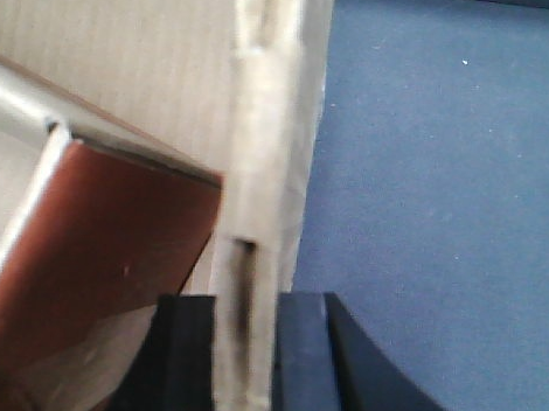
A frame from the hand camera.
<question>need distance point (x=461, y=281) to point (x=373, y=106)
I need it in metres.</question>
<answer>0.242 meters</answer>
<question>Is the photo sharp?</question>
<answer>No, much of it is blurry</answer>
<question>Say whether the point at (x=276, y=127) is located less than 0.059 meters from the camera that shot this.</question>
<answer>Nope</answer>
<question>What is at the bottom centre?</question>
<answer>It looks like the dark, blurry jaws of the gripper.</answer>
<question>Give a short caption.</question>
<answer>Close-up of a tan bar above a blue surface</answer>
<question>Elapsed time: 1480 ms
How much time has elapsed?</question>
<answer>1480 ms</answer>
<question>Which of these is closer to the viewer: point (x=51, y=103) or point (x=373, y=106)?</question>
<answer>Point (x=51, y=103)</answer>
